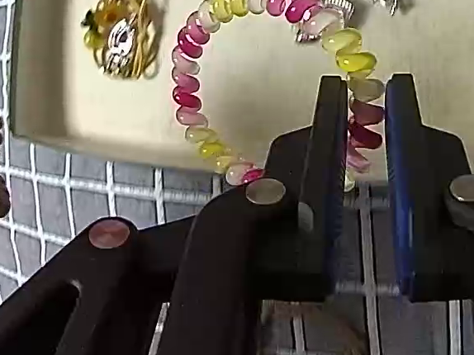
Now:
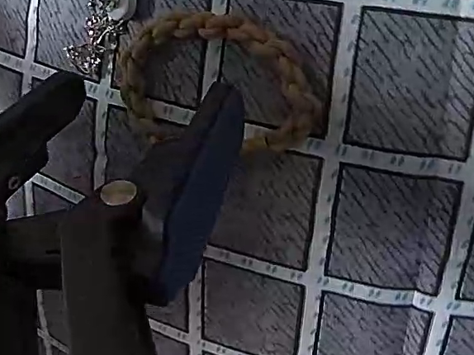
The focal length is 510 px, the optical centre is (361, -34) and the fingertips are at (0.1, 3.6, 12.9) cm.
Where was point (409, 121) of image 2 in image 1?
[413, 341]
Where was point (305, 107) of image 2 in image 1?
[355, 346]
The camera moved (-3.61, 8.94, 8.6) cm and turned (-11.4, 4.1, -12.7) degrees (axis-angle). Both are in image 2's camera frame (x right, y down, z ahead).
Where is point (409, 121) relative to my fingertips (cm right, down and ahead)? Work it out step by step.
In image 1: (413, 341)
Lens distortion: too large to triangulate
Estimated depth: about 12.0 cm
Right of the camera: about 1.2 cm
Down from the camera: about 3.8 cm
Offset = (right, down, depth) - fingertips = (1.2, 3.8, 12.0) - (0.1, 3.6, 12.9) = (1.1, 0.2, -0.9) cm
Is that point where the fingertips would close? yes
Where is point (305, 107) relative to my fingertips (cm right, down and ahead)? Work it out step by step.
In image 1: (355, 346)
Lens distortion: too large to triangulate
Estimated depth: about 12.2 cm
Right of the camera = (x - centre x) * depth / focal length = (305 - 361) * 12.2 / 510 = -1.3 cm
Down from the camera = (y - centre y) * depth / focal length = (107 - (-34)) * 12.2 / 510 = 3.4 cm
Offset = (right, down, depth) - fingertips = (-1.3, 3.4, 12.2) - (0.1, 3.6, 12.9) = (-1.4, -0.2, -0.7) cm
Is that point where the fingertips would close? yes
